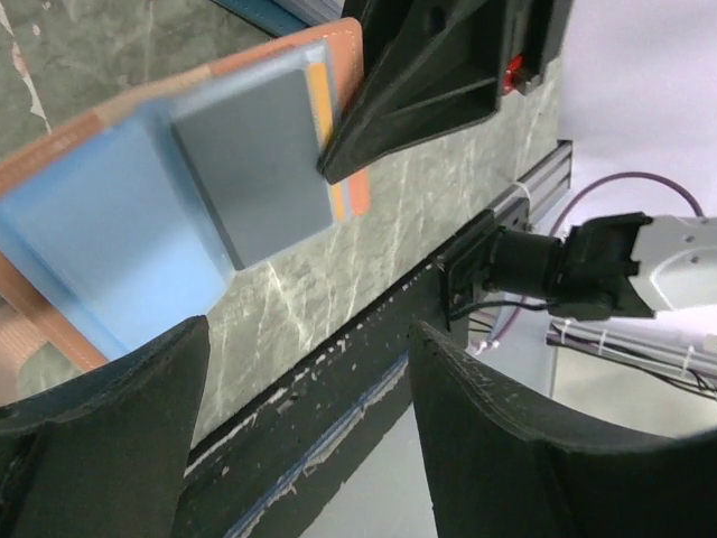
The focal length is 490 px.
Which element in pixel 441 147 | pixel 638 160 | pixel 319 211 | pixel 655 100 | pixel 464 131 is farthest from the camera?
pixel 638 160

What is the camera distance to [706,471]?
3.9 cm

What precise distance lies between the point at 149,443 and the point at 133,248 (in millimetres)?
98

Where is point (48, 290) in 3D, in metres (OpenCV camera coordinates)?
(-0.104, 0.007, 0.155)

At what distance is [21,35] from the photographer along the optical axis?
5.88 inches

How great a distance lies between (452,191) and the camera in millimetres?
422

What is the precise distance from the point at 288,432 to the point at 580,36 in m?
0.609

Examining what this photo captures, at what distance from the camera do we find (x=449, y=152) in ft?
1.332

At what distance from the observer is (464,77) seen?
0.197 meters

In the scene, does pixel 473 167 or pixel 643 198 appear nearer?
pixel 473 167

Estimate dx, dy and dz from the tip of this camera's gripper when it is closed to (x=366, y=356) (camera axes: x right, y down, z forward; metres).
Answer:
(0.022, 0.047, 0.212)

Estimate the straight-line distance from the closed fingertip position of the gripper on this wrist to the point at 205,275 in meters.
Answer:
0.078

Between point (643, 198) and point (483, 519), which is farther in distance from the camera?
point (643, 198)

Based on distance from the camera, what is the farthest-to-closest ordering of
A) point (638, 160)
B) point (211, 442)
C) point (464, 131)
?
1. point (638, 160)
2. point (464, 131)
3. point (211, 442)

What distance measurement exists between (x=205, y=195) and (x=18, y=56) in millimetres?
74

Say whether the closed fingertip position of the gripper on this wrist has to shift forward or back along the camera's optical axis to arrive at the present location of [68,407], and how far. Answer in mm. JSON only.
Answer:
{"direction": "back", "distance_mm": 72}

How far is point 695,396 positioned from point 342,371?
78.1 centimetres

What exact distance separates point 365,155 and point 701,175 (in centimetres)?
59.4

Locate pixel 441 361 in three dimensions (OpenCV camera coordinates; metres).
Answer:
(0.018, 0.020, 0.108)

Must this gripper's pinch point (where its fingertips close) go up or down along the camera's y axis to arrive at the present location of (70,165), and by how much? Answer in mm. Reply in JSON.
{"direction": "up", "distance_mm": 49}

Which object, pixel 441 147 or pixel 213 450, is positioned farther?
pixel 441 147

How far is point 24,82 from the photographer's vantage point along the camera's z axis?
15.2cm

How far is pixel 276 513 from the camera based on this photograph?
0.301 meters

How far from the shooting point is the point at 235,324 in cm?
25.0

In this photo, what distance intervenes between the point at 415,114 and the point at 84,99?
0.424 ft

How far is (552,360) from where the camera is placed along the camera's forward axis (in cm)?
87.6

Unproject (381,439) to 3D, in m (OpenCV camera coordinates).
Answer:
(0.018, 0.139, 0.395)
